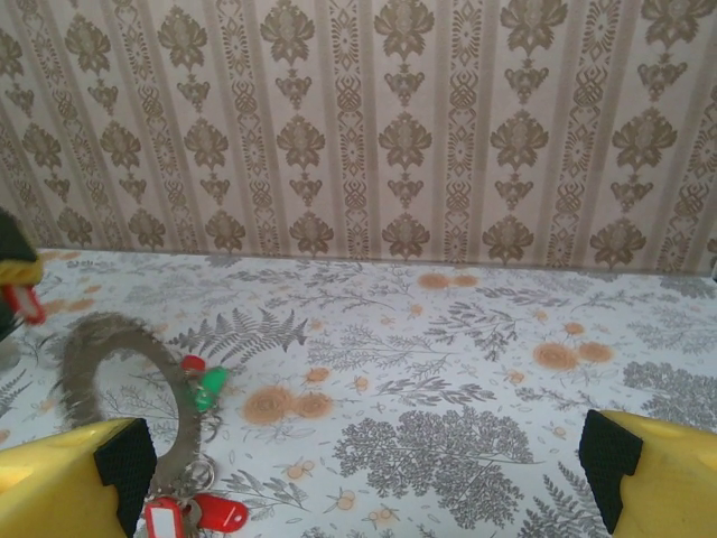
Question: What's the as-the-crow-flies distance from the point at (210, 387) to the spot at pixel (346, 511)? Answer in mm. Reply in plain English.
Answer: In the real scene, the point at (210, 387) and the spot at pixel (346, 511) are separated by 173 mm, point to point.

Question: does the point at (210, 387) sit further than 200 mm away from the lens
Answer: yes

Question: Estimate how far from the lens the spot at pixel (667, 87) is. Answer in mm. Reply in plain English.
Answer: The range from the camera to the spot at pixel (667, 87) is 484 mm.

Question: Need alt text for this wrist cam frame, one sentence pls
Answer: A gripper's view of a lanyard with colourful tags on a botanical-print table cover, in front of patterned wallpaper.

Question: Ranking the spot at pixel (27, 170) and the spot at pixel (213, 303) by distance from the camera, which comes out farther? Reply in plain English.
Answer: Out of the spot at pixel (27, 170) and the spot at pixel (213, 303), the one further from the camera is the spot at pixel (27, 170).

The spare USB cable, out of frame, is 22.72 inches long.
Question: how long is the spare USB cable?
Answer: 22.72 inches

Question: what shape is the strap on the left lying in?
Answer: A curved loop or arch

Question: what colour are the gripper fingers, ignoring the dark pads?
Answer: The gripper fingers are yellow.

